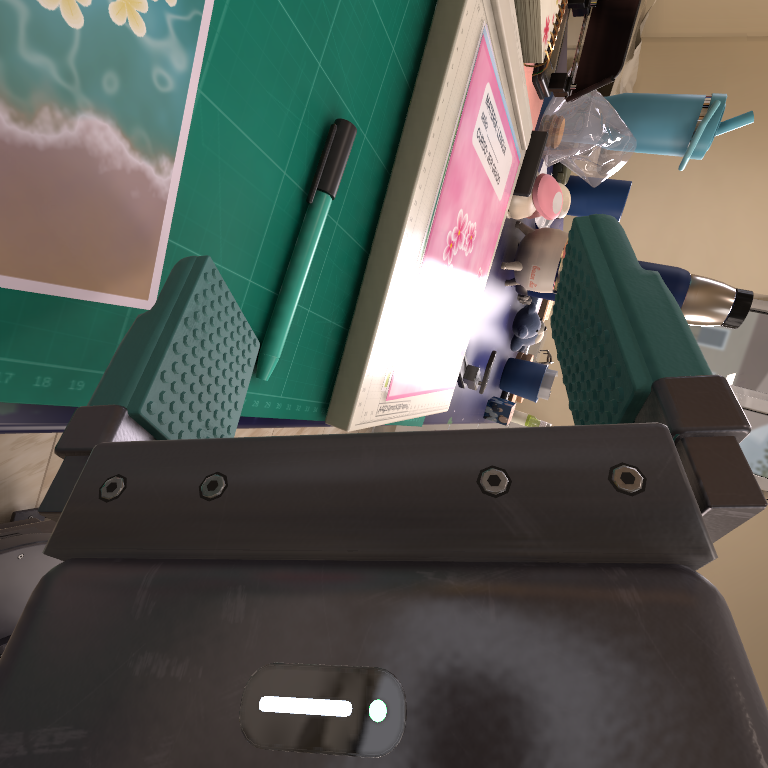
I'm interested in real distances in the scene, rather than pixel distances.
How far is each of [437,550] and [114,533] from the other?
49mm

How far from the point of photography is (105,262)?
136 millimetres

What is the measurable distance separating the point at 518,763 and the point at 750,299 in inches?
32.45

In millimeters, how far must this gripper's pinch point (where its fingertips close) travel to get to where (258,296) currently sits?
95

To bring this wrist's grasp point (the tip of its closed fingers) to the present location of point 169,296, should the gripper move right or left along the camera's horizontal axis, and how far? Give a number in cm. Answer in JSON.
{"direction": "left", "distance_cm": 5.6}

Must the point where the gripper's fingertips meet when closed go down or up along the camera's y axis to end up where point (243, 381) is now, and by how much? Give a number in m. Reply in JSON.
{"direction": "down", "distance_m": 0.027}

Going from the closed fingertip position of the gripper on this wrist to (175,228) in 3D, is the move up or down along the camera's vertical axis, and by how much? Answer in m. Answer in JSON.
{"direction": "up", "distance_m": 0.027}

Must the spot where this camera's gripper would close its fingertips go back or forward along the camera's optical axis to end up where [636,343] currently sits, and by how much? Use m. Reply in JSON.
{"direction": "back", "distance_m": 0.047}

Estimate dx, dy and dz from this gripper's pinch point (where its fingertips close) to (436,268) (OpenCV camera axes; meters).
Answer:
(0.037, -0.059, 0.197)

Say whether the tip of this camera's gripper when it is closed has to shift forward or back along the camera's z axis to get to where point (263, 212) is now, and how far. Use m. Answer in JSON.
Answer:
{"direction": "forward", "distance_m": 0.060}

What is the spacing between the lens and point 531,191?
471mm

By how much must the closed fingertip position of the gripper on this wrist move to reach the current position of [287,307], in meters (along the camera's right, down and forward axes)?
(-0.048, -0.009, 0.080)

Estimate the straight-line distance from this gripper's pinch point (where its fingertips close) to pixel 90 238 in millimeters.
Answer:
90

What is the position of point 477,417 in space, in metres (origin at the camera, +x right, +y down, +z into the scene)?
(0.181, 0.065, 0.846)

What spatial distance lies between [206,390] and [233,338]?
2.1 centimetres

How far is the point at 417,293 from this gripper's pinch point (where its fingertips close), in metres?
0.183

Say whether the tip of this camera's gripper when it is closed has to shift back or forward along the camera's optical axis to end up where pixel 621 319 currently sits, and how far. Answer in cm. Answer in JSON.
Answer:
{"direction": "back", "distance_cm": 4.3}

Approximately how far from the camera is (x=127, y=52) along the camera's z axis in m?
0.124

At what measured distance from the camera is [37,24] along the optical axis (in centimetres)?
10.5

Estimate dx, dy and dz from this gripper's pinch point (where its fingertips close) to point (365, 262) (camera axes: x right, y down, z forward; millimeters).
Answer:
(-14, -50, 151)
